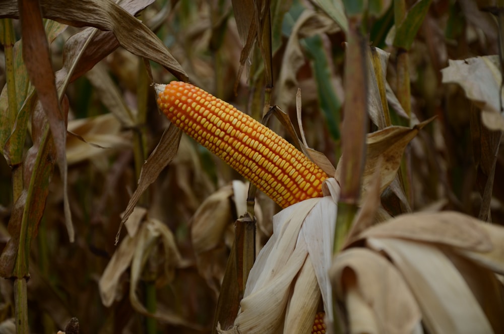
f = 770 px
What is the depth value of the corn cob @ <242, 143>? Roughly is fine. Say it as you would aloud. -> Seventy-one centimetres.
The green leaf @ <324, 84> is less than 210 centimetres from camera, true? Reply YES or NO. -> YES.
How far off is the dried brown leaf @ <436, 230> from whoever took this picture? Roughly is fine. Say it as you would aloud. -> Fifty-four centimetres.
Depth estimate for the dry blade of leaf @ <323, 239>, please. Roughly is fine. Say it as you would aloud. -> Sixty-seven centimetres.
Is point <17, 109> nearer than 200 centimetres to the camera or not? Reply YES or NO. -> YES.
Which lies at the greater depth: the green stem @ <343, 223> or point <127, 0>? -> Point <127, 0>.
